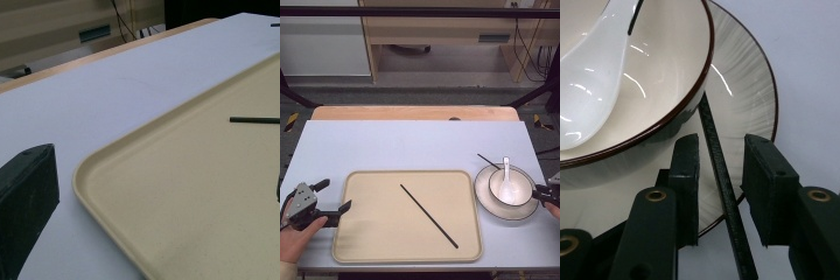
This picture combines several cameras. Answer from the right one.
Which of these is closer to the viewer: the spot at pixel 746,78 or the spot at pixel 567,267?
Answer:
The spot at pixel 567,267
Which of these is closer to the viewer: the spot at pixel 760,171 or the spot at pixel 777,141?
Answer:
The spot at pixel 760,171
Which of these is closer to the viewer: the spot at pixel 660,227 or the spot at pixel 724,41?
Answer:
The spot at pixel 660,227
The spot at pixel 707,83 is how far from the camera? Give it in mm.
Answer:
Approx. 163 mm
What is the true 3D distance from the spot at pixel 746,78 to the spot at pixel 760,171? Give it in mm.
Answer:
Approx. 89 mm
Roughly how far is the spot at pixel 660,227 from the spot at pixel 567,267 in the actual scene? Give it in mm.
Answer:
Approx. 19 mm
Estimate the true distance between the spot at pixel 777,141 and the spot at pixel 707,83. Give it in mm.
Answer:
Approx. 58 mm
